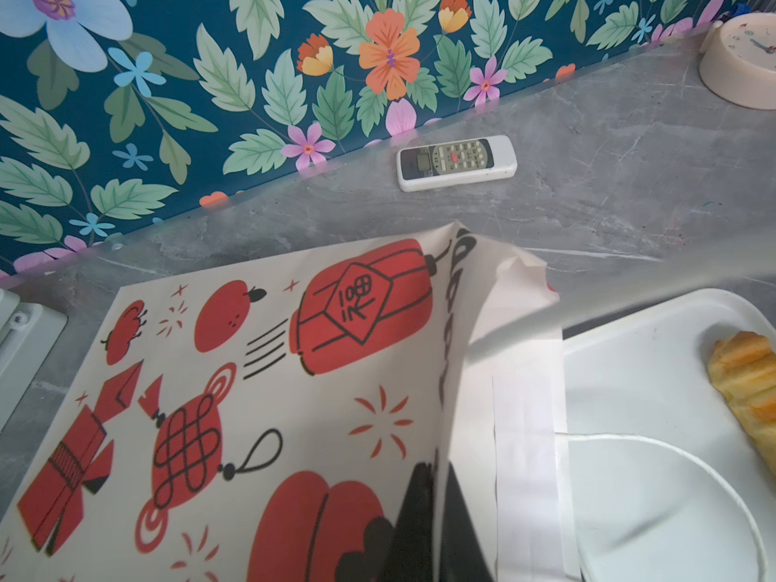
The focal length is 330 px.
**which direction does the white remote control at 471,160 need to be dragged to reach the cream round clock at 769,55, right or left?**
Right

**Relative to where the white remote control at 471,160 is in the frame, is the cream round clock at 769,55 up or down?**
Up

